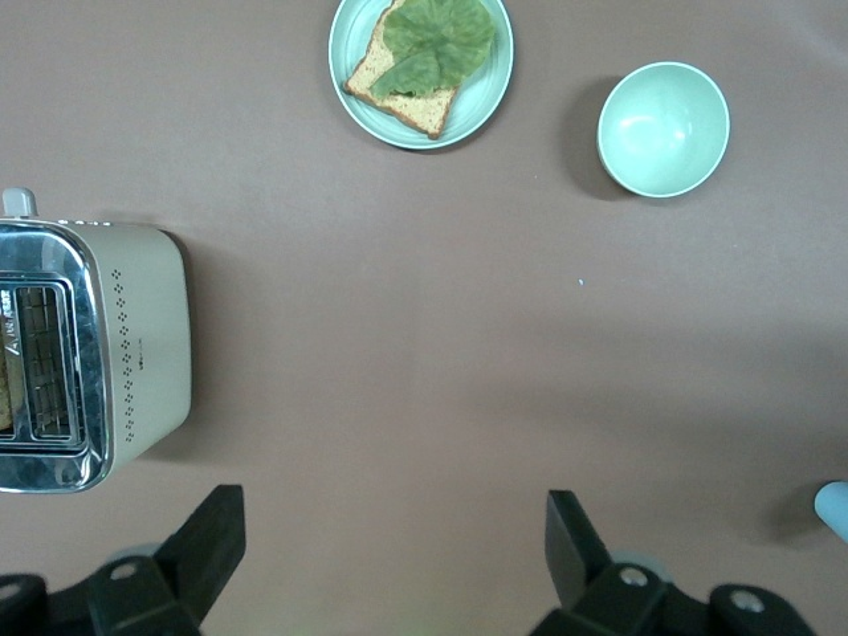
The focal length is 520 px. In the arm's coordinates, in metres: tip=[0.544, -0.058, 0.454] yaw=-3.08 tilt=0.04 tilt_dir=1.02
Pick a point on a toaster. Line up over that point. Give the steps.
Toaster: pixel (96, 347)
Where the gripper would land: (428, 330)
Gap right in the image ≈ -0.290 m
Gap up in the image ≈ 0.014 m, ignoring height (the point only appears below the landing spot because of the viewpoint)
Image right, in the arm's axes = (cos(yaw), sin(yaw)) = (cos(-3.08), sin(-3.08)) = (-0.998, -0.062)
Image up, in the arm's axes = (-sin(yaw), cos(yaw)) = (0.062, -0.998)
Move = gap right × image right + gap up × image up = -0.290 × (-0.998, -0.062) + 0.014 × (0.062, -0.998) = (0.290, 0.004) m
Target = tip + move = (0.544, -0.058) + (0.290, 0.004) = (0.834, -0.054) m
Length of the move = √(0.290² + 0.004²) = 0.290 m
Lined up already (within 0.02 m)? 0.290 ≥ 0.02, so no
